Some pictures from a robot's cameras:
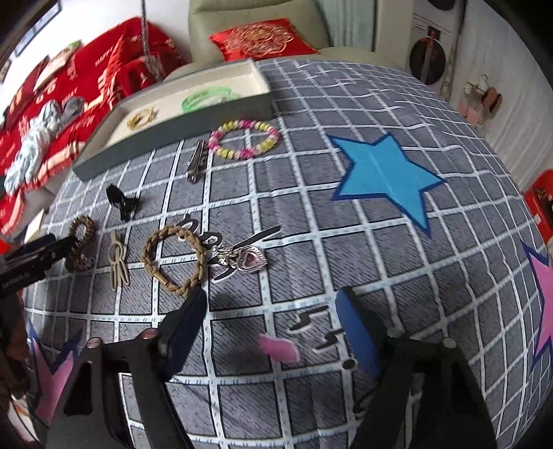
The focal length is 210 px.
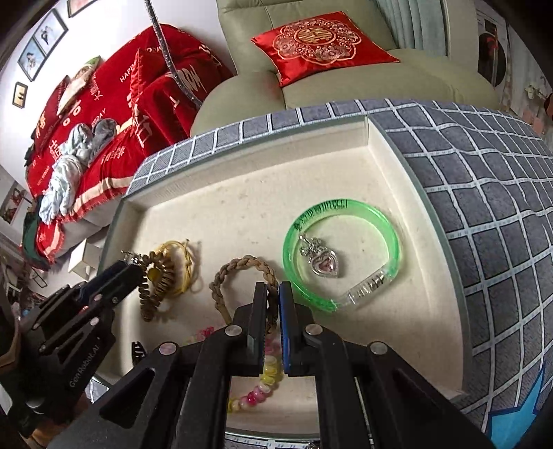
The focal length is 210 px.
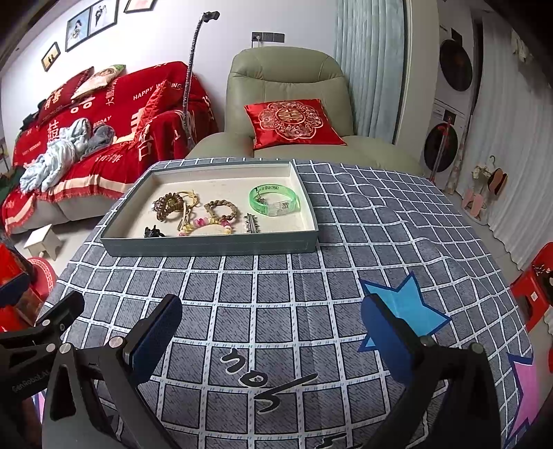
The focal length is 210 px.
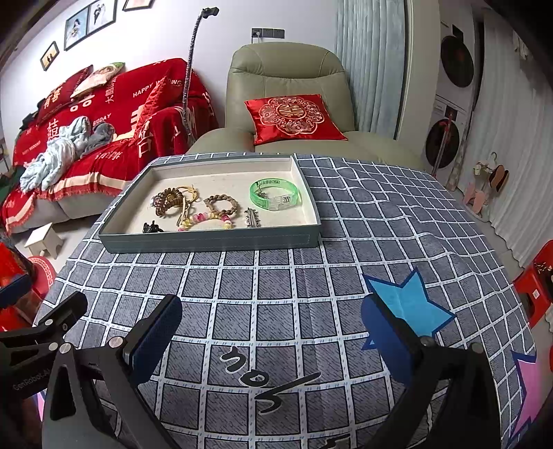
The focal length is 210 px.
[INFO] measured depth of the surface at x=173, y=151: 81.8 cm
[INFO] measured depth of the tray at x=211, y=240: 23.5 cm
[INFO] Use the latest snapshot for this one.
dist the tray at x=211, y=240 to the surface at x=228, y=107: 113.8 cm
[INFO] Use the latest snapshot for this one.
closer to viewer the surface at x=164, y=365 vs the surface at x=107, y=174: the surface at x=164, y=365
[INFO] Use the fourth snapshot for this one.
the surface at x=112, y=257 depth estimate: 23.6 cm
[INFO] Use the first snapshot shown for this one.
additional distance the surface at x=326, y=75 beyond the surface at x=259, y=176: 12.3 cm
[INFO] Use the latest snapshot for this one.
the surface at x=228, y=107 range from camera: 106.7 cm
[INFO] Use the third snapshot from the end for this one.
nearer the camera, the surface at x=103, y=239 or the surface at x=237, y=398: the surface at x=237, y=398
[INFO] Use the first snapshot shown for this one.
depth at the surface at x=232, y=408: 9.3 cm
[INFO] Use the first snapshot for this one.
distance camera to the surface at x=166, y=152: 21.3 cm
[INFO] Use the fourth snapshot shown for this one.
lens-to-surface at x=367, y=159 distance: 70.7 cm
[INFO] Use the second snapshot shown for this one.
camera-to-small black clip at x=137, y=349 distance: 13.6 cm
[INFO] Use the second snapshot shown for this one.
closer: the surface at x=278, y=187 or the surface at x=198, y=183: the surface at x=278, y=187
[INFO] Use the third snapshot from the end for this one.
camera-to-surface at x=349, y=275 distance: 12.9 cm
